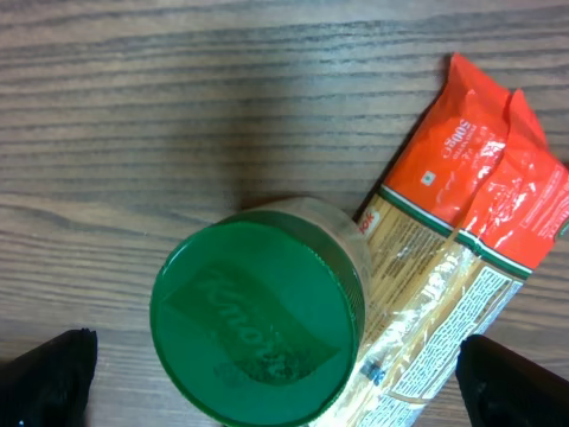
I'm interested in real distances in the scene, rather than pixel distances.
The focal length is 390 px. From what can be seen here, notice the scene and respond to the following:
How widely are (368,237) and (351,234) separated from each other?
28 millimetres

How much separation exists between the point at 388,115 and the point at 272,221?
99 mm

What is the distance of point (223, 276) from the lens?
0.11 metres

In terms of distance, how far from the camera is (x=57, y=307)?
0.21 meters

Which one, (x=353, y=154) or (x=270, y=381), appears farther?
(x=353, y=154)

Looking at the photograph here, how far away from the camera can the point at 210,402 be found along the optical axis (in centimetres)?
12.1

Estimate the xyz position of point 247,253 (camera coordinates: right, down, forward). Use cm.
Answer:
(-1.1, 1.1, 11.1)

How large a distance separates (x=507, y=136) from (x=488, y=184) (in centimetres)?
2.1

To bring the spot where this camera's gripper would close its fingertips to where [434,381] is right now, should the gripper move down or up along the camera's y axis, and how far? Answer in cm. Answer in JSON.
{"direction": "down", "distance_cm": 4.7}

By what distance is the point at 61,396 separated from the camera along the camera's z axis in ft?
0.27

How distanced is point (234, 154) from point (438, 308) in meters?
0.12

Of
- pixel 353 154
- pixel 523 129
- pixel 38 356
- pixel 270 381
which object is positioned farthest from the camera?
pixel 353 154

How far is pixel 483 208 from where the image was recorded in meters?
0.16

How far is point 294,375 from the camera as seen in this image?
113 millimetres

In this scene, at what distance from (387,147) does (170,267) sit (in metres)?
0.12

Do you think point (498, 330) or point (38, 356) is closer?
point (38, 356)

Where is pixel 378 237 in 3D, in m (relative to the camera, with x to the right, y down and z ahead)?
(0.044, 0.011, 0.181)

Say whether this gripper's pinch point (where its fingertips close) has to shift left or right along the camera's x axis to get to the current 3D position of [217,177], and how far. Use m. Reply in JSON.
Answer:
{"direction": "left", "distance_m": 0.031}

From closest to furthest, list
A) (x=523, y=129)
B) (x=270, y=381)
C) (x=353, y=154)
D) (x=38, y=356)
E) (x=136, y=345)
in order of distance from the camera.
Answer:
(x=38, y=356) < (x=270, y=381) < (x=523, y=129) < (x=353, y=154) < (x=136, y=345)

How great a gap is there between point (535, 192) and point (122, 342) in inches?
8.59

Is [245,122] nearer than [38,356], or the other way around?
[38,356]

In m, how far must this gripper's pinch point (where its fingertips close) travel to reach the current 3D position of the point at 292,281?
0.02

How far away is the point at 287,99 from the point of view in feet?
0.59

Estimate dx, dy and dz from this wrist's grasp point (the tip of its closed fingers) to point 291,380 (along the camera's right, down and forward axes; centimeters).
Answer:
(0.4, 1.4, 1.8)

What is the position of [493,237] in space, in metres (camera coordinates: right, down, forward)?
(0.087, 0.010, 0.161)

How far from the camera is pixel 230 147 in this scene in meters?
0.19

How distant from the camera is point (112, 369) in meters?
0.22
